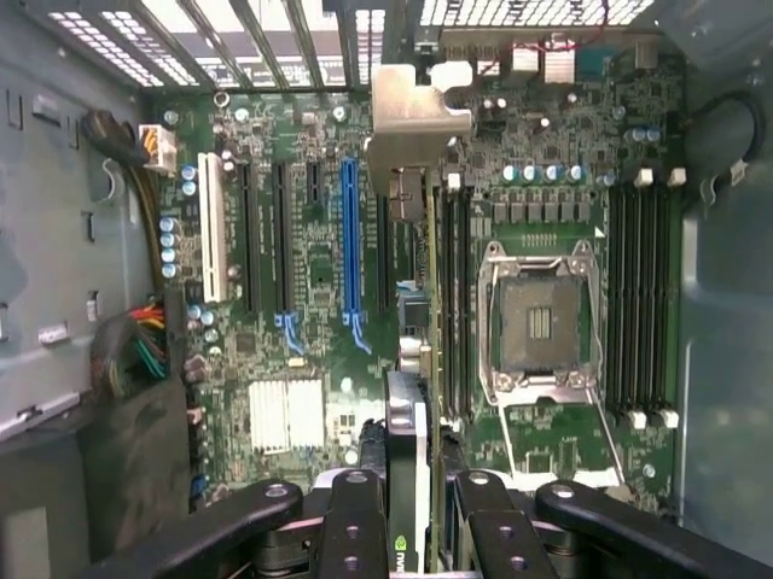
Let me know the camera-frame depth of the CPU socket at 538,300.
0.29 m.
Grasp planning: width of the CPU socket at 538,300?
0.08 m.
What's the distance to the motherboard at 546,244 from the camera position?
0.29 m.
